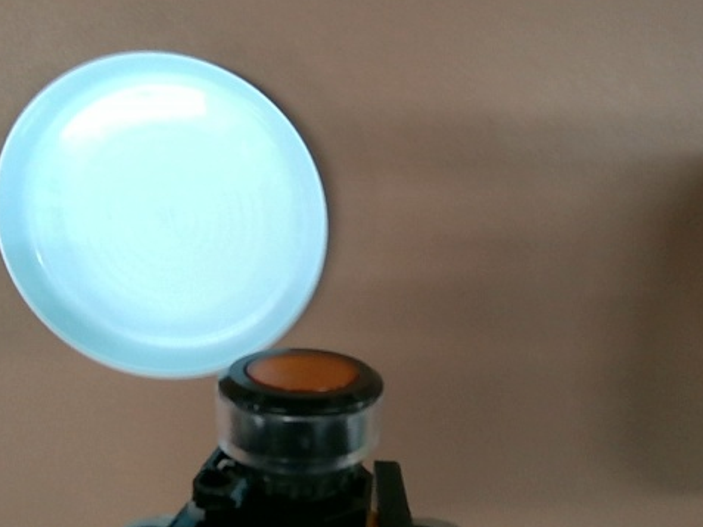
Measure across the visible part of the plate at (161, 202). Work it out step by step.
Real span ≈ 18.4 cm
Edge pixels: (15, 285), (302, 141)
Span in pixels = √((302 − 15)² + (285 − 141)²) = 321 px
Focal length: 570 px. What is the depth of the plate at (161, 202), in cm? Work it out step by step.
Depth = focal length × real span ÷ span in pixels = 570 × 18.4 ÷ 321 = 32.7 cm
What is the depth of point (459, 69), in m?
0.33
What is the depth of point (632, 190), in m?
0.36
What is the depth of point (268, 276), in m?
0.35
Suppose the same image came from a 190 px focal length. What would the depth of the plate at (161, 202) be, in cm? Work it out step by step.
Depth = focal length × real span ÷ span in pixels = 190 × 18.4 ÷ 321 = 10.9 cm
